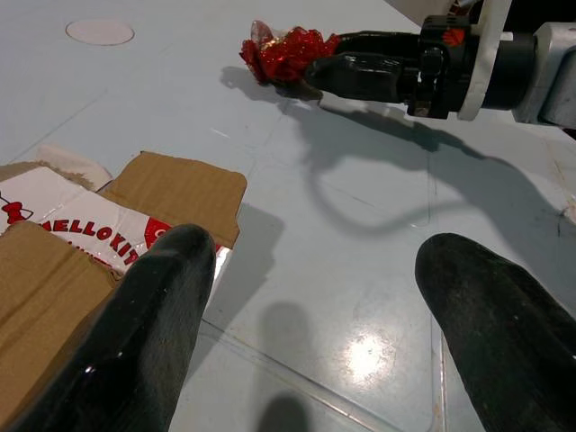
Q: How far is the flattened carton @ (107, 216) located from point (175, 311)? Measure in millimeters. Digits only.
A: 109
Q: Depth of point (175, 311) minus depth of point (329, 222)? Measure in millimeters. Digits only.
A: -131
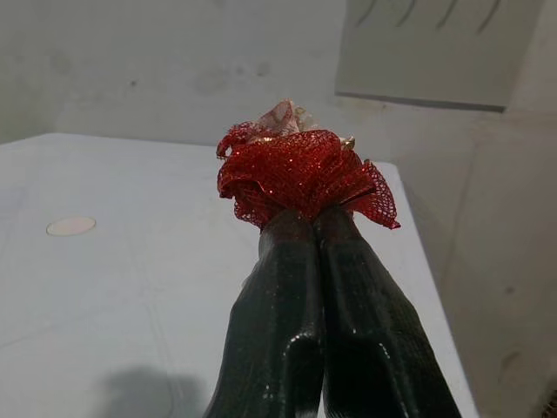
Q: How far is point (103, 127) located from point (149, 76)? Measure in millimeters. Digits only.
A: 170
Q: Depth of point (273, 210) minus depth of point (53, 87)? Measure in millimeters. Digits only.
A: -729
